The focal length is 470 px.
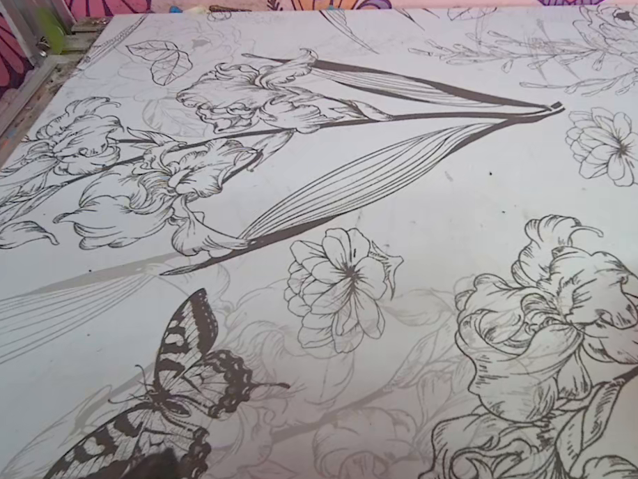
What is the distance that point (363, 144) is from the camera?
0.931ft

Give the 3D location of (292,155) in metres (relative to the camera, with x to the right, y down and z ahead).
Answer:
(-0.013, -0.048, 0.289)

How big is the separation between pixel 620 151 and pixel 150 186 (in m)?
0.272

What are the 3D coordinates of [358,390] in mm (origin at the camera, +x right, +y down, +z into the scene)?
(18, 58, 195)

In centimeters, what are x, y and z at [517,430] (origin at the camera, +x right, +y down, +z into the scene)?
(7.7, 6.9, 17.1)

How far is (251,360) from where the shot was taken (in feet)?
0.702

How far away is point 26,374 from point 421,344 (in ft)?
0.555

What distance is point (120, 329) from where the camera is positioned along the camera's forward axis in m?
0.238

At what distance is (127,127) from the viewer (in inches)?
13.14

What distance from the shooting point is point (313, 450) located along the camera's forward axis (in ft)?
0.611

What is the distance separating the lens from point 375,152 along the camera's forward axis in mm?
277

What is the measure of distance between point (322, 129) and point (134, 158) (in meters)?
0.113

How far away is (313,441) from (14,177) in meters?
0.242

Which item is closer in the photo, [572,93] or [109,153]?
[572,93]

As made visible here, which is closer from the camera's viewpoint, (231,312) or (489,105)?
(231,312)

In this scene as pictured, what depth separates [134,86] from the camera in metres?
0.362

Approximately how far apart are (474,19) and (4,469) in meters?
0.369

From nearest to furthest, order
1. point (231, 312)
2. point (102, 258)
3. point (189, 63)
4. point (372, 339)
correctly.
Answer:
1. point (372, 339)
2. point (231, 312)
3. point (102, 258)
4. point (189, 63)

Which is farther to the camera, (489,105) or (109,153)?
(109,153)

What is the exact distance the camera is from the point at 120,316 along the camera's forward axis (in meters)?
0.243

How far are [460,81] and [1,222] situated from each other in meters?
0.280

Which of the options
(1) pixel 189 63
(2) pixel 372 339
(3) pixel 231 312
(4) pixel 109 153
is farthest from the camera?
(1) pixel 189 63

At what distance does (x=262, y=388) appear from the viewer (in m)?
0.205
